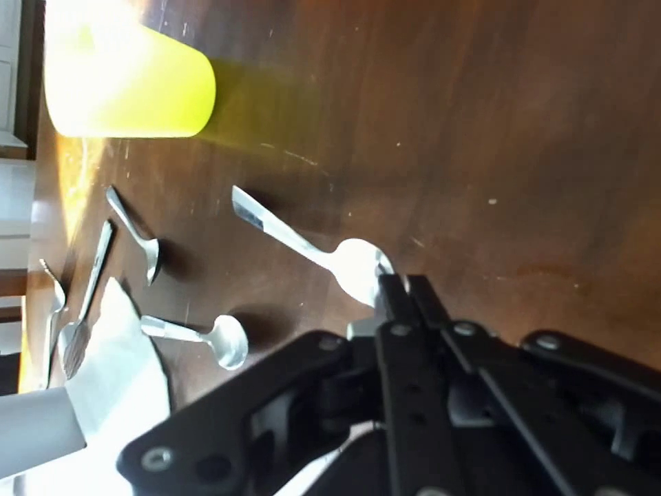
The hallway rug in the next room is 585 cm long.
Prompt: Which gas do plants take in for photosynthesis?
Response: Carbon dioxide

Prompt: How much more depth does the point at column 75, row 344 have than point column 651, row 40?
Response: About 349 mm

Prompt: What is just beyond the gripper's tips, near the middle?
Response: It is a silver spoon.

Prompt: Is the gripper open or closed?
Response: The gripper looks closed, with its fingertips together.

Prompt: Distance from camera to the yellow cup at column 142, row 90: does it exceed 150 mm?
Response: Yes

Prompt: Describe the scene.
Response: Several pieces of shiny metal cutlery are spread over a dark brown wooden table, with a bright yellow cup-like object and something white and sheet-like nearby. A black gripper reaches in from the bottom, and strong light shines in at the upper left.

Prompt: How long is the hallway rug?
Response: 585 cm

